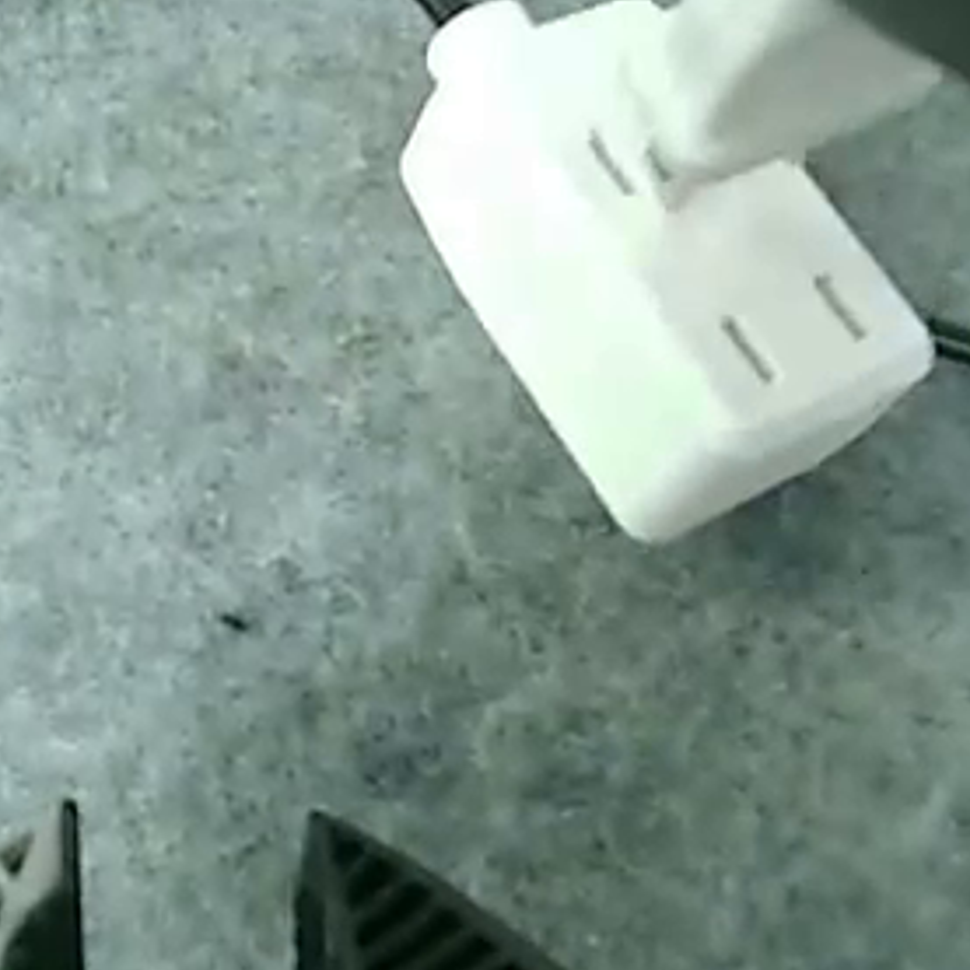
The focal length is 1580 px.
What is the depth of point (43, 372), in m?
0.18
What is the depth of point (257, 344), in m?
0.17
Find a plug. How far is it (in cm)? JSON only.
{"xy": [705, 334], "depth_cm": 14.1}
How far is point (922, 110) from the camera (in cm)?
17.0
